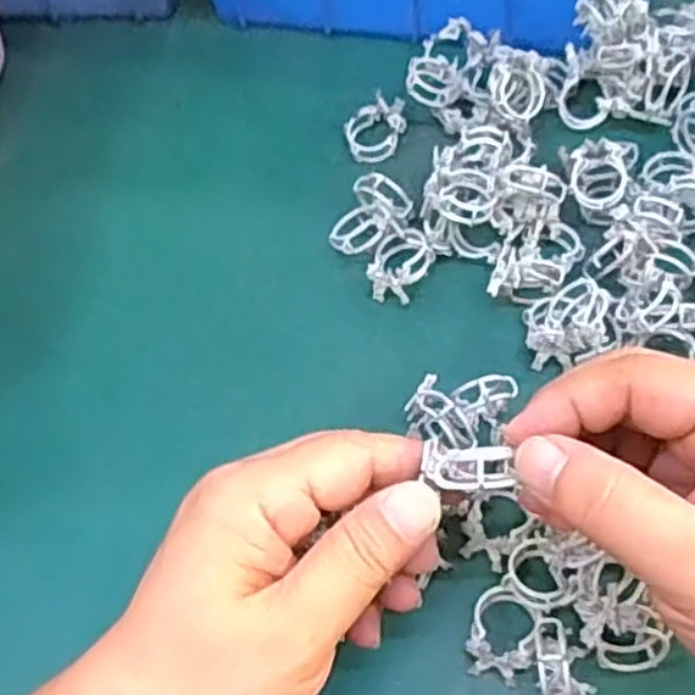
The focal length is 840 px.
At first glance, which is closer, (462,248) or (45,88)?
(462,248)

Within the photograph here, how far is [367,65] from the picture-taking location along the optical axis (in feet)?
1.41

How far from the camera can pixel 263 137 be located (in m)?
0.42

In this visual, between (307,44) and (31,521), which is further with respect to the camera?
(307,44)

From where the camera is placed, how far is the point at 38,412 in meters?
0.36

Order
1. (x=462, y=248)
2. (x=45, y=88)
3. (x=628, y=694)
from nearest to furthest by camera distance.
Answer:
(x=628, y=694) < (x=462, y=248) < (x=45, y=88)

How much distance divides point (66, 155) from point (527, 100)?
9.02 inches

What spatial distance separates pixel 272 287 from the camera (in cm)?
37.9

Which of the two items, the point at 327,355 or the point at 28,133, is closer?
the point at 327,355

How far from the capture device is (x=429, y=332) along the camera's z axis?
14.10 inches

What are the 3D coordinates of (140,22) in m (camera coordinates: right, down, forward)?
(-0.112, -0.177, 0.476)

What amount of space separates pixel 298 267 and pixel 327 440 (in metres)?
0.15

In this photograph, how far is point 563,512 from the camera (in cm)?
20.9

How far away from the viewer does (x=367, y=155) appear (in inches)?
15.97

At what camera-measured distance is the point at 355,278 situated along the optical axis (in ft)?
1.24

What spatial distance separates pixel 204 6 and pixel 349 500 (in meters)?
0.34

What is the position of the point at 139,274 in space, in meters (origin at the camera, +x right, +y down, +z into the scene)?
(-0.094, -0.032, 0.390)

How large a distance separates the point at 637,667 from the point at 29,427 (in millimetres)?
256

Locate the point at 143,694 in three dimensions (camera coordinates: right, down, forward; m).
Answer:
(-0.052, 0.089, 0.215)

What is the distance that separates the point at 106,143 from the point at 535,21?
22.2cm

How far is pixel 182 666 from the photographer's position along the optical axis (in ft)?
0.70

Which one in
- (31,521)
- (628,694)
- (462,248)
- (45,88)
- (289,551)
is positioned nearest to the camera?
(289,551)

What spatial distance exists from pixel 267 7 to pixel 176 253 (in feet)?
0.49
